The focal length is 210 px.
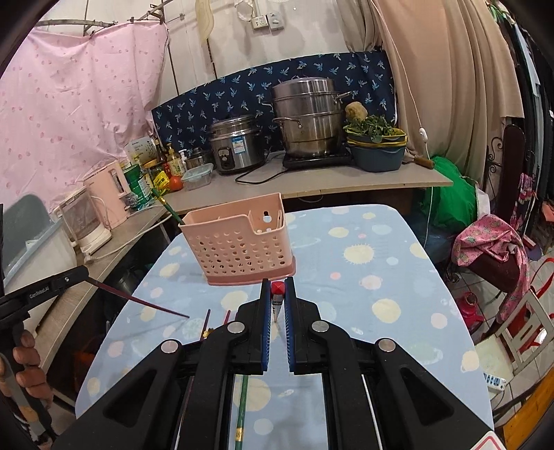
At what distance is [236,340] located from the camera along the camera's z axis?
6.9cm

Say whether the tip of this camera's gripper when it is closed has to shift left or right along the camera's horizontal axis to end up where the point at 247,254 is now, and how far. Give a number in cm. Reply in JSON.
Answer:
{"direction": "left", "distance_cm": 5.6}

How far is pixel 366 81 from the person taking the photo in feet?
2.741

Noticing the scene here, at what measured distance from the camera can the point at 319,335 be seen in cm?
6.9

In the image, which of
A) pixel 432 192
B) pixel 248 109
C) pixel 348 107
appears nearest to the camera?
pixel 432 192

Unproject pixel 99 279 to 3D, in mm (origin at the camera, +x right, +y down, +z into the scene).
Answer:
(-469, 124, 408)

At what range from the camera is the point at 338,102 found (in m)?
0.710

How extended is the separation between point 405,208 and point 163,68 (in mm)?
1643

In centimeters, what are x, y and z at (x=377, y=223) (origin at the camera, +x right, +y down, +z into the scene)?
(24.1, -2.1, 48.7)

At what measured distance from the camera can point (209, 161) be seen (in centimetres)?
110.3

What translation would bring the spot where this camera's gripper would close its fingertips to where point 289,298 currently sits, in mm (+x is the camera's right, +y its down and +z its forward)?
(4, -5, -32)

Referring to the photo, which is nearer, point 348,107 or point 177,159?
point 348,107

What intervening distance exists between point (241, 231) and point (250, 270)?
0.285 ft

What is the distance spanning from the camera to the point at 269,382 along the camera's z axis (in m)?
0.233

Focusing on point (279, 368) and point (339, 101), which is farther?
point (339, 101)

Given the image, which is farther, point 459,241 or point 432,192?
point 432,192

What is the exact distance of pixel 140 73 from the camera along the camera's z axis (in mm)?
813

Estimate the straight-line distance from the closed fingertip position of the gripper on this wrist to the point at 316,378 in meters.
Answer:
0.184

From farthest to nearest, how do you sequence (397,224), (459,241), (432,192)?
(432,192), (459,241), (397,224)

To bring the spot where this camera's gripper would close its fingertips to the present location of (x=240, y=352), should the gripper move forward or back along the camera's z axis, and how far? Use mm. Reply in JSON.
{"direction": "back", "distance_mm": 63}

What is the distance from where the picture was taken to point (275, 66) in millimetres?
881

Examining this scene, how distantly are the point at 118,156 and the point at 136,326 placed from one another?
98.8cm

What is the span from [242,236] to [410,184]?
1.860ft

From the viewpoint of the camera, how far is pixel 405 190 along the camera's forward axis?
696 millimetres

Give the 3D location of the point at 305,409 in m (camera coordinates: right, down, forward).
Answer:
(0.032, 0.213, 0.191)

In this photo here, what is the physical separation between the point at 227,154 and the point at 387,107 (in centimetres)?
82.3

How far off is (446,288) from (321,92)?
0.731 meters
